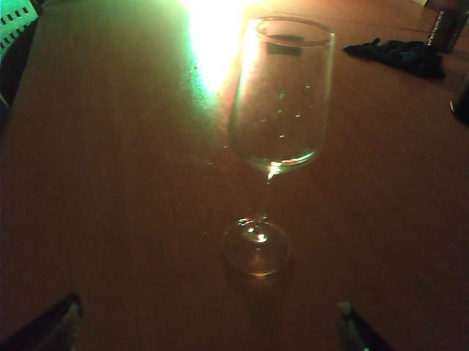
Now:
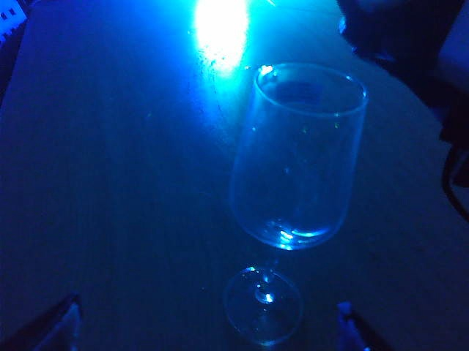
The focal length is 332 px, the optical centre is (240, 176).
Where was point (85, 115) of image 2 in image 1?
[96, 98]
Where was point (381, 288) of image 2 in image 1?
[359, 235]
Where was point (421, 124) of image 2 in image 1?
[402, 110]
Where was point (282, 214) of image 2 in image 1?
[270, 139]
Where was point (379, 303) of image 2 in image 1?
[358, 247]
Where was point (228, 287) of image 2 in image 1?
[226, 233]
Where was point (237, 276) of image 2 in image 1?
[234, 224]
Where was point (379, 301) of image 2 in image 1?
[358, 245]
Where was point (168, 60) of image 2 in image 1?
[171, 54]
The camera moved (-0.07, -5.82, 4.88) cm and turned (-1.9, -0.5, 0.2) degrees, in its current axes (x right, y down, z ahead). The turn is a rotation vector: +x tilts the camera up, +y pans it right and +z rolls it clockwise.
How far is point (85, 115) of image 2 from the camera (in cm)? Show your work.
In image 1: (96, 98)
Lens distortion: small
With the camera's turn undone = (96, 98) rotated by (1.9, 0.5, -0.2) degrees = (98, 87)
Parallax in y = 87 - 115 = -28 px
Pixels from centre = 87 - 176 = -89 px
Depth = (focal length · move down - pixels from centre · move ahead) / parallax = (332 · (-5.82) - (-89) · 4.88) / (-28) = (-1932.24 - (-434.32)) / (-28) = -1497.92 / (-28) = 53.5 cm
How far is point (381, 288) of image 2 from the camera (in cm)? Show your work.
In image 1: (359, 235)
Lens distortion: small
With the camera's turn undone = (359, 235) rotated by (1.9, 0.5, -0.2) degrees = (362, 223)
Parallax in y = 223 - 288 = -65 px
Pixels from centre = 223 - 176 = 47 px
Depth = (focal length · move down - pixels from centre · move ahead) / parallax = (332 · (-5.82) - 47 · 4.88) / (-65) = (-1932.24 - 229.36) / (-65) = -2161.6 / (-65) = 33.3 cm
